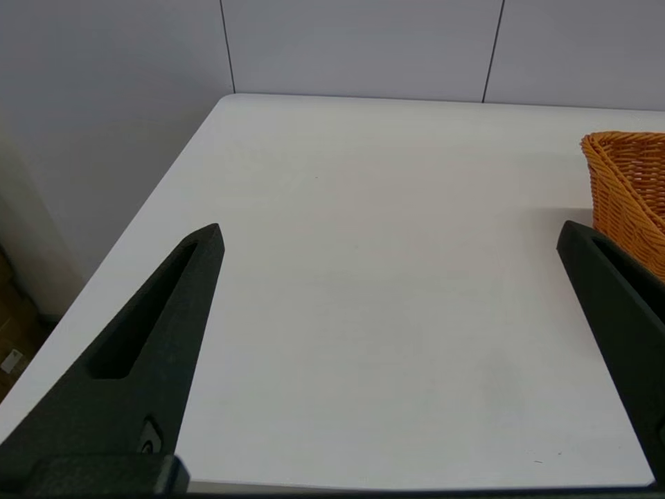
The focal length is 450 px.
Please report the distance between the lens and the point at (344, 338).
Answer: That's 34.4 centimeters.
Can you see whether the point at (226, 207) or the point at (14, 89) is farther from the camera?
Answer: The point at (14, 89) is deeper.
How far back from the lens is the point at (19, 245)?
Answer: Depth: 101.5 centimeters.
